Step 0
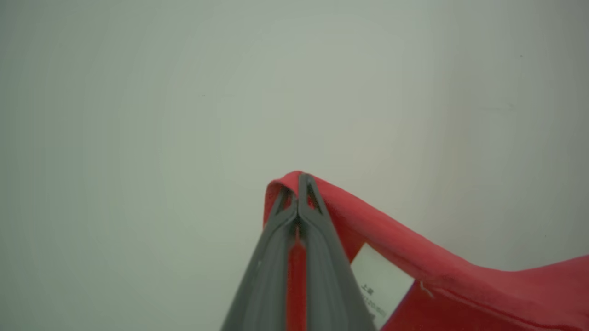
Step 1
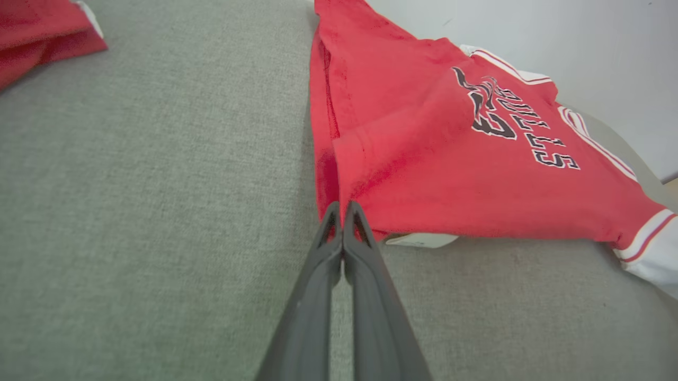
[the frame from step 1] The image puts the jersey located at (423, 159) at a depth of 17 centimeters.
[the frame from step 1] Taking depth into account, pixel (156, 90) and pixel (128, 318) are 12 centimeters apart.
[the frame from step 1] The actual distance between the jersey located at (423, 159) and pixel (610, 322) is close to 18 centimeters.
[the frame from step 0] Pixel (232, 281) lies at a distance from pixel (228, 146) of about 21 centimeters.
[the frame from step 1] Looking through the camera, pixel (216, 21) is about 20 centimeters away.
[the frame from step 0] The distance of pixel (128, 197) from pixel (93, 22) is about 25 centimeters.
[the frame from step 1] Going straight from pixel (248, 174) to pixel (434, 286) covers 12 centimeters.
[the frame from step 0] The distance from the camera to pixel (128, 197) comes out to 31 centimeters.
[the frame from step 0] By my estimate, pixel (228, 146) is 37 centimeters from the camera.
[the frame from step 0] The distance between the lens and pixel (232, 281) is 35 centimeters.
